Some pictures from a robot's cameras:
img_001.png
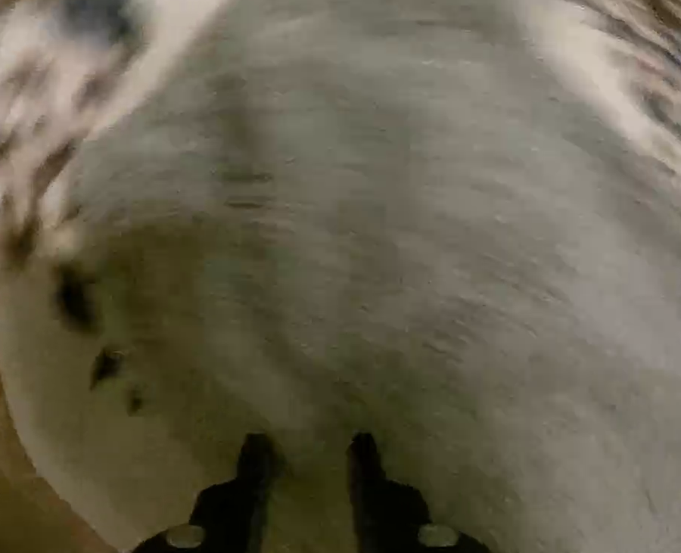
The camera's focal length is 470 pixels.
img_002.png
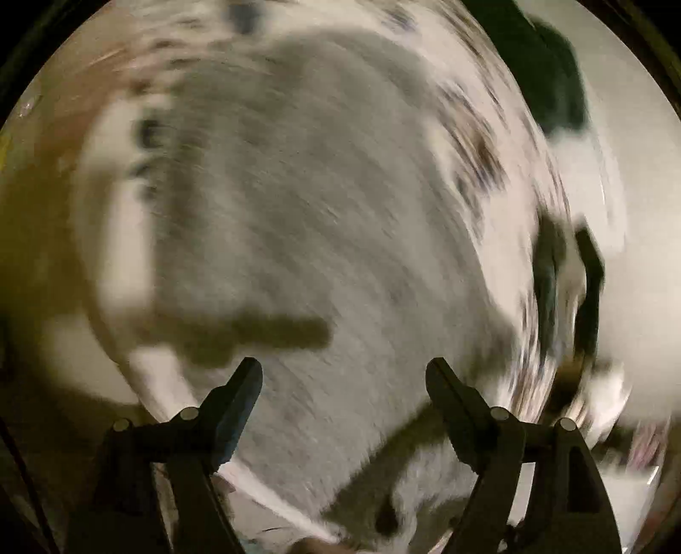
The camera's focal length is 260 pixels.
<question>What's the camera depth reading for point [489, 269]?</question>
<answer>It's 30.7 centimetres away.</answer>
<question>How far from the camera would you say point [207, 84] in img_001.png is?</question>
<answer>The depth is 17.3 centimetres.</answer>
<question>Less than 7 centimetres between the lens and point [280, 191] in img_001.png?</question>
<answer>No</answer>
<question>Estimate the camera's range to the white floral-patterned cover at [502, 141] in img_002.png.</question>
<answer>It's 40.0 centimetres away.</answer>
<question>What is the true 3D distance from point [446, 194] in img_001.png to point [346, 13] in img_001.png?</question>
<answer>Around 9.4 centimetres.</answer>
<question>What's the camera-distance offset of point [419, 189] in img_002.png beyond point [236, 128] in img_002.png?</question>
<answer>Around 8.1 centimetres, I think.</answer>
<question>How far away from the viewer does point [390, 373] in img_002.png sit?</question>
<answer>About 22.7 centimetres.</answer>
